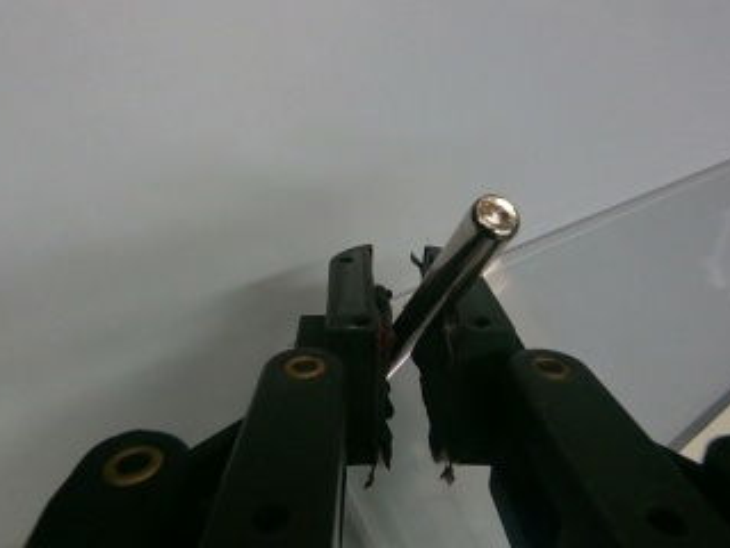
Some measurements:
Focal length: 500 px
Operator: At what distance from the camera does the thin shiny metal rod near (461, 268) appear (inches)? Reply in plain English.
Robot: The thin shiny metal rod near (461, 268) sits 3.0 in from the camera.
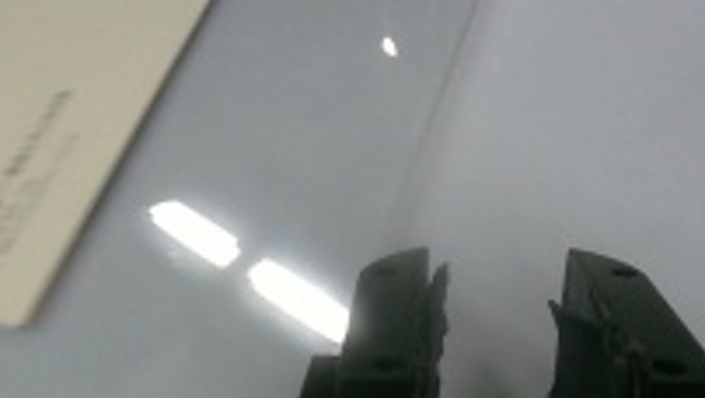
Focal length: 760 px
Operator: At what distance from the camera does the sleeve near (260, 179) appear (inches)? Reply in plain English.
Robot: The sleeve near (260, 179) sits 6.0 in from the camera.
